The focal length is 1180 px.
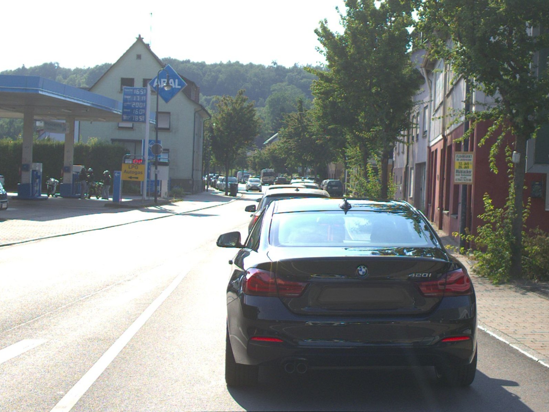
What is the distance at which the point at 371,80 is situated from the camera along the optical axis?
36.2 m

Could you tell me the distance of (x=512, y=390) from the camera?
8.70 meters

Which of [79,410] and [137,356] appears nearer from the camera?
[79,410]

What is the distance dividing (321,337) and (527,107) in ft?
33.1

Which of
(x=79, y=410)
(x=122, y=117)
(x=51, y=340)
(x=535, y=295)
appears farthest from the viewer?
(x=122, y=117)

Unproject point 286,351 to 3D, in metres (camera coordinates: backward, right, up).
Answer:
(-7.44, 0.08, -0.91)

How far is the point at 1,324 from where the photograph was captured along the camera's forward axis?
1234 cm

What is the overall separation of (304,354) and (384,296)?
0.64 m

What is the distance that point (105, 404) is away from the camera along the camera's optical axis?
7967 mm

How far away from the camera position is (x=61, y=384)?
28.6 ft

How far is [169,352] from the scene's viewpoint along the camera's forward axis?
1049 centimetres

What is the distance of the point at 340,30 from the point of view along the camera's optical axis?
3584 centimetres

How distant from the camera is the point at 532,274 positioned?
18144mm

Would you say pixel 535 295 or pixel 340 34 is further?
pixel 340 34

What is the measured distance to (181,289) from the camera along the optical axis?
654 inches

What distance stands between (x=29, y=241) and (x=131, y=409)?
819 inches

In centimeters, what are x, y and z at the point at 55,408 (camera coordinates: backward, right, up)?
(-796, -148, -136)

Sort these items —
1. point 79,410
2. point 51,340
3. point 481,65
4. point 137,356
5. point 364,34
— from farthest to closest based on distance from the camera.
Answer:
point 364,34 > point 481,65 > point 51,340 > point 137,356 > point 79,410

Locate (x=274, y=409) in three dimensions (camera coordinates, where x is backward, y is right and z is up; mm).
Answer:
(-7863, 0, -1348)

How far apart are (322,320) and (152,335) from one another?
436 centimetres

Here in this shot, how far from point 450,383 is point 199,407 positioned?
6.17 ft

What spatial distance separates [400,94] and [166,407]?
28504 millimetres

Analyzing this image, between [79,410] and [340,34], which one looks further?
[340,34]
